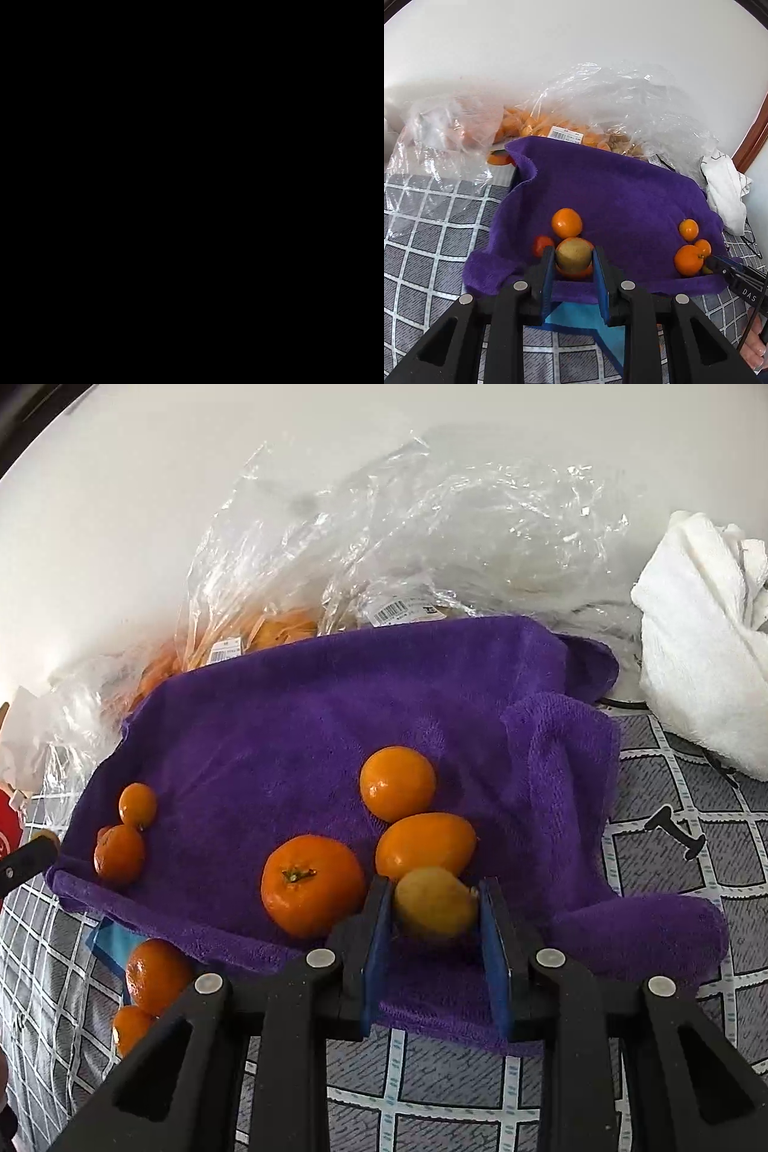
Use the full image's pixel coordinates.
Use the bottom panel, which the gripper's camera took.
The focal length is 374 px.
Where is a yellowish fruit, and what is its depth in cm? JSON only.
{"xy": [433, 901], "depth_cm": 10.3}
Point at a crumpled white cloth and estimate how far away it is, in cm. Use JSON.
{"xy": [729, 655], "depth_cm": 12.5}
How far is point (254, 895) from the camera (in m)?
0.16
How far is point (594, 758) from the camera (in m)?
0.14
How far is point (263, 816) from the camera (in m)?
0.19
